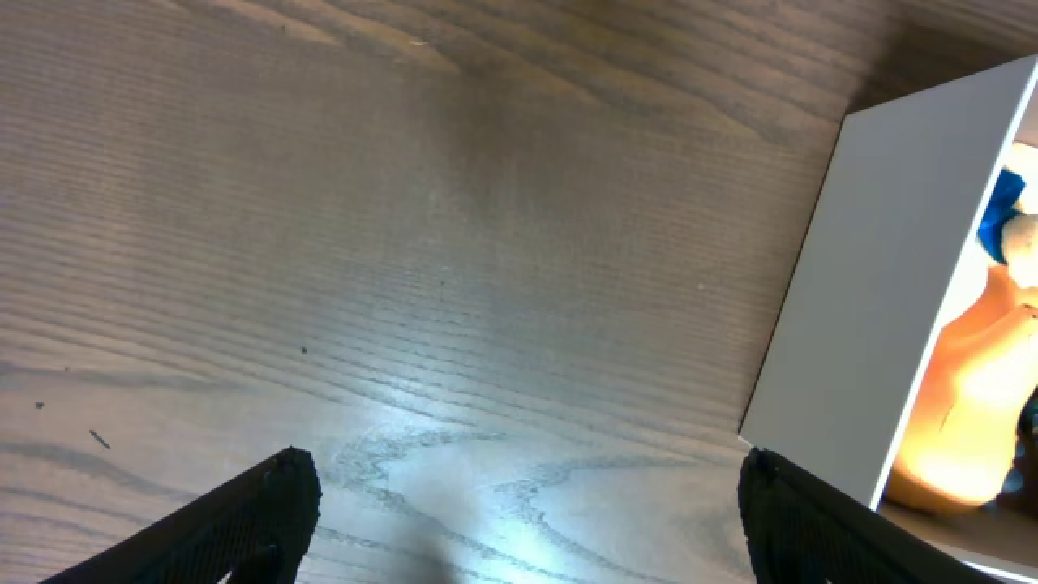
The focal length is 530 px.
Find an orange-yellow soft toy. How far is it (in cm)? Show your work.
Location: (952, 463)
Edge pixels: (937, 511), (1013, 282)
Apparent size = √((1013 − 937)² + (511 − 282)²) = 241 px
True size ≈ 11.2 cm
Depth = focal length × true size / apparent size = 530 × 11.2 / 241 = 24.6 cm
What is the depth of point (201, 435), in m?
0.274
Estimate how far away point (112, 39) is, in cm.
24.9
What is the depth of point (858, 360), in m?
0.221
